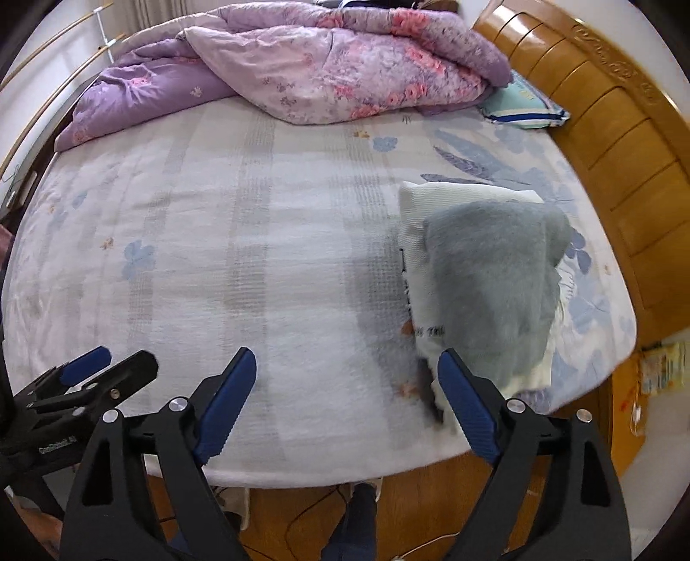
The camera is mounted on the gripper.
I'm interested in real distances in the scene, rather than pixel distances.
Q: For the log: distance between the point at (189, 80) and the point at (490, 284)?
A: Approx. 88.9 centimeters
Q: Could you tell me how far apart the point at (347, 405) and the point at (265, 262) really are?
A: Approx. 25.8 centimeters
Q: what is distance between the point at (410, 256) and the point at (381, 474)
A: Approx. 32.5 centimeters
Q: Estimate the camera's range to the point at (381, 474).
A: Approx. 32.1 centimeters
